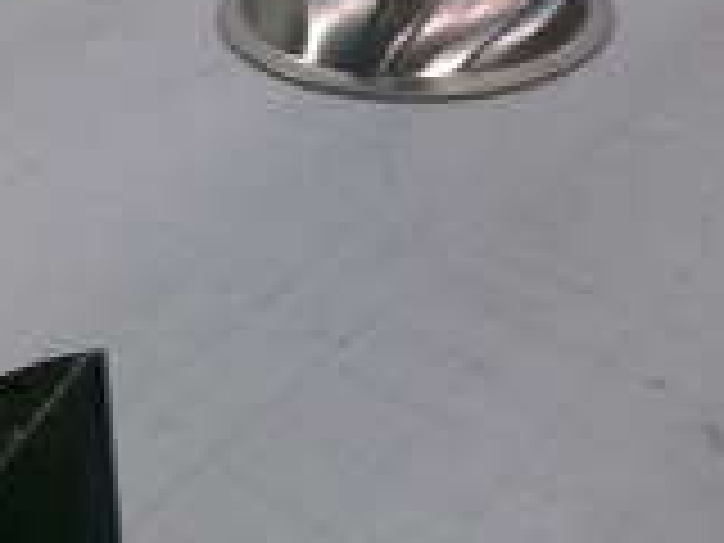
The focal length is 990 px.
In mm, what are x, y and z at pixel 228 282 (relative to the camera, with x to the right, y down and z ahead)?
(-35, 3, 260)

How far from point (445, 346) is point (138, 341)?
2.98 inches

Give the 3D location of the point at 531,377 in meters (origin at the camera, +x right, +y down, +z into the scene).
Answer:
(0.040, 0.025, 0.230)

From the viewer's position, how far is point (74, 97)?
342 millimetres

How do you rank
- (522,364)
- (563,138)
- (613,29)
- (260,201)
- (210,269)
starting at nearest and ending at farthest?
1. (522,364)
2. (210,269)
3. (260,201)
4. (563,138)
5. (613,29)

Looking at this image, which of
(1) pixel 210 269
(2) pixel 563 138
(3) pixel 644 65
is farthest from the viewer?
(3) pixel 644 65

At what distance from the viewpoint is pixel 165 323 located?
0.247m

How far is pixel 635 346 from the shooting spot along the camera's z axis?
0.239 metres

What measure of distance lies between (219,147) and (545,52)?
12.3cm

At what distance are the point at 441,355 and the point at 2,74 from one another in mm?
209

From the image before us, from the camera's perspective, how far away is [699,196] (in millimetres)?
290

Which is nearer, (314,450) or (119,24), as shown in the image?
(314,450)

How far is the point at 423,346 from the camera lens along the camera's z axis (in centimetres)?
24.0

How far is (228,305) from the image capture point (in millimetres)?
252

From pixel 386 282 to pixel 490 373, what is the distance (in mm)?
42

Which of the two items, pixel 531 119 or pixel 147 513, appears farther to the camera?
pixel 531 119

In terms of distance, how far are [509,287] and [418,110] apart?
9.6 cm

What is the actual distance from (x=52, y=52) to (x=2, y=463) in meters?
0.316

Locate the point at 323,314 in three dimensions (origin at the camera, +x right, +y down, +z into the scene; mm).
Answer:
(-10, 11, 250)

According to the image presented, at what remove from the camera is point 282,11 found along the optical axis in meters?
0.380

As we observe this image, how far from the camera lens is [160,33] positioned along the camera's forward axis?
382 millimetres

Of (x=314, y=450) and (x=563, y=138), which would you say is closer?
(x=314, y=450)

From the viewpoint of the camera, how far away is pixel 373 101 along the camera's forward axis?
338mm
